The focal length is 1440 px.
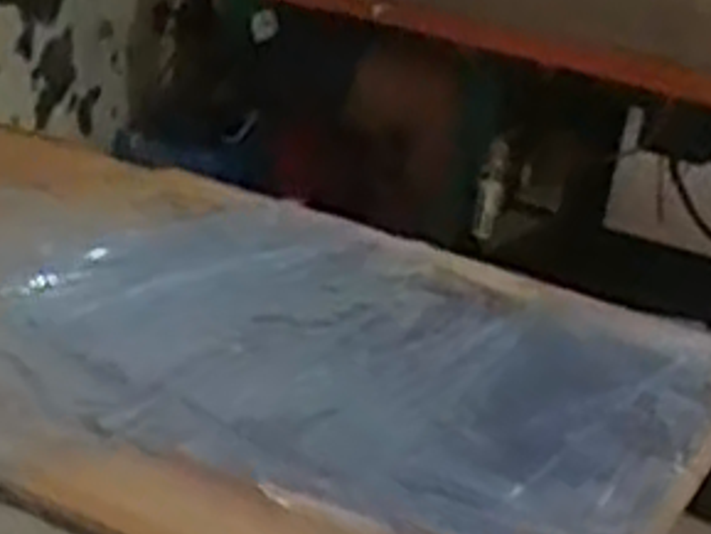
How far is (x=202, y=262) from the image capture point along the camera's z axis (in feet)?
3.026

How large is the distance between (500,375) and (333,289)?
0.145 meters

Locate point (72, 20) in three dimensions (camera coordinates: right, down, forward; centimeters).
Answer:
(-54.5, -47.4, 276.0)

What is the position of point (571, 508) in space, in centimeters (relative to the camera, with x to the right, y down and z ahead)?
(10.4, 11.6, 69.7)

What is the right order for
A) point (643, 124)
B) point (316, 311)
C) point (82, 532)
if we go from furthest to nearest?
point (643, 124) → point (316, 311) → point (82, 532)

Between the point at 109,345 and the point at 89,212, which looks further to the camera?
the point at 89,212

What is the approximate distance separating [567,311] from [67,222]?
1.148 feet

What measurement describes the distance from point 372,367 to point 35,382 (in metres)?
0.188

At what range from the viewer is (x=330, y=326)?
852 millimetres

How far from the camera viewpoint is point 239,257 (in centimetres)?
93.5

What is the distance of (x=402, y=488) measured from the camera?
680mm

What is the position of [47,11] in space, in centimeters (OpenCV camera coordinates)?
(-57.5, -47.8, 267.4)

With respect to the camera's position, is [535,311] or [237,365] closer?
[237,365]

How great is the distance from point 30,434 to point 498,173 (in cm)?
222.1

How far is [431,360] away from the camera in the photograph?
828 millimetres

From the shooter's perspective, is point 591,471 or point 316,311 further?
point 316,311

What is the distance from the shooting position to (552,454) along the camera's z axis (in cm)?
73.6

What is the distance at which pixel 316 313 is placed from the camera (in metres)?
0.866

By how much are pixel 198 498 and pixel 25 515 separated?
7.9cm

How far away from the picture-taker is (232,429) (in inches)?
28.64

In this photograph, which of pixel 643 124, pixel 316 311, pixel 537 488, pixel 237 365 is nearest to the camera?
pixel 537 488

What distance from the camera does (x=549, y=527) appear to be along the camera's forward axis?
677 mm

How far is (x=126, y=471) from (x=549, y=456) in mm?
215
